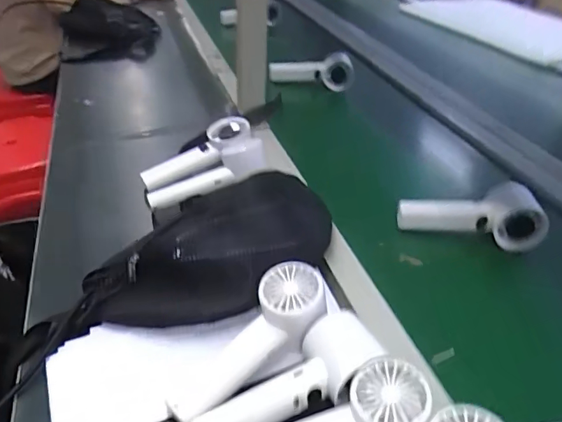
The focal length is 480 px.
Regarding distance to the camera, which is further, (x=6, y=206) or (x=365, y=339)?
(x=6, y=206)

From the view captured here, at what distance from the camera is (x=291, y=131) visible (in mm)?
1101

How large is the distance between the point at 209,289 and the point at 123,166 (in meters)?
0.397

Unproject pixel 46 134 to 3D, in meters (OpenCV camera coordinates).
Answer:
(-0.668, -0.217, 1.370)

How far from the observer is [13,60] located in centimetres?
157.4

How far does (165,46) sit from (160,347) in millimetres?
901

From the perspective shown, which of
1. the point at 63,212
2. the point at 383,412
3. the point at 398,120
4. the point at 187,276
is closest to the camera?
the point at 383,412

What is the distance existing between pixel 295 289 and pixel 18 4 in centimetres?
152.5

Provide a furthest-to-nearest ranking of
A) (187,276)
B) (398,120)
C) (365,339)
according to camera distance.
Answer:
1. (398,120)
2. (187,276)
3. (365,339)

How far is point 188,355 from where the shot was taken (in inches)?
16.12

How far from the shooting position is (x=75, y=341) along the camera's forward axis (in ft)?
1.438

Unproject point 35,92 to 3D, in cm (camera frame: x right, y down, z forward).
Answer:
(-79.7, -38.4, 155.8)

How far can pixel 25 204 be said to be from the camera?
1.261 meters

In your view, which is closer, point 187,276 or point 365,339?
point 365,339

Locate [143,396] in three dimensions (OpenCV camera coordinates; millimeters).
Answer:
(-111, 149, 383)

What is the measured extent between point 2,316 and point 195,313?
1.619 ft

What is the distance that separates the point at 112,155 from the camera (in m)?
0.770

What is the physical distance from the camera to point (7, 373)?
16.22 inches

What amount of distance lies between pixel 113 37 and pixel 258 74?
1.929ft

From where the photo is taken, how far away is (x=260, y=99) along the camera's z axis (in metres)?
0.819

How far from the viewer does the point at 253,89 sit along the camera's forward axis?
81.5 cm

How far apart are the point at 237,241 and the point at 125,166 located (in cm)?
36.9

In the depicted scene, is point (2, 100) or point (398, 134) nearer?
point (398, 134)
